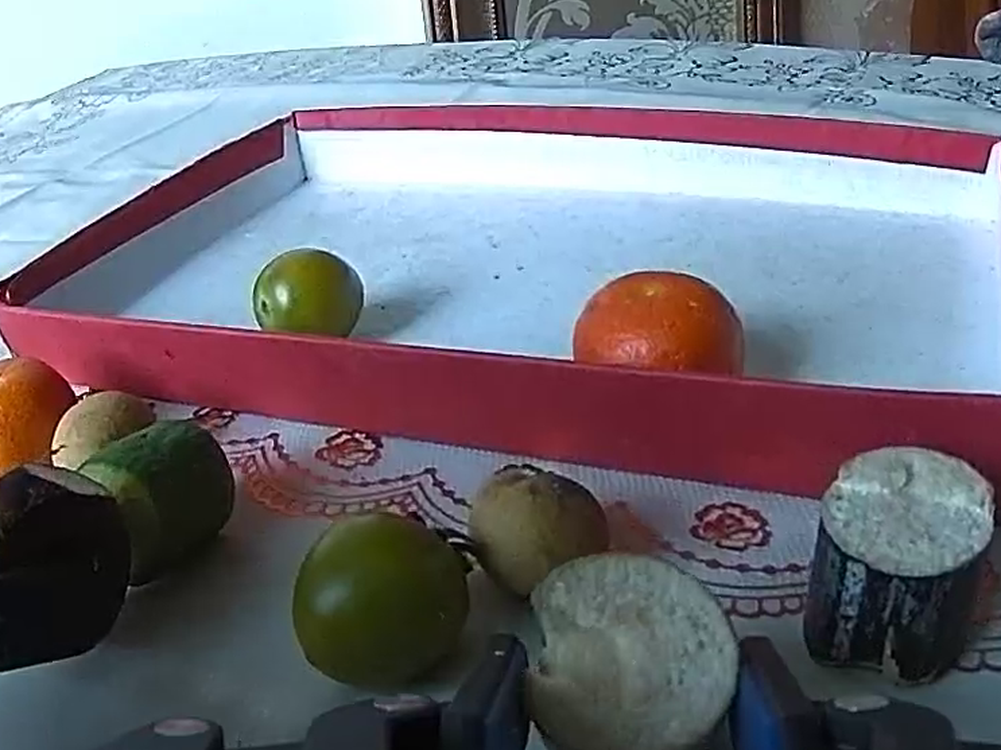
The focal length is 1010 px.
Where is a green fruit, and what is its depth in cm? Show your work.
Position in the image: (383, 586)
Opposite edges: (296, 576), (462, 627)
Size in the image = √((462 - 296)² + (627 - 576)²) = 174 px
Physical size ≈ 3.4 cm
Distance from the camera = focal length × physical size / size in the image = 1010 × 3.4 / 174 = 19.7 cm
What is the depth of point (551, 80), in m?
0.595
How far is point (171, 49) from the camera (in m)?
0.939
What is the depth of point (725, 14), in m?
1.089
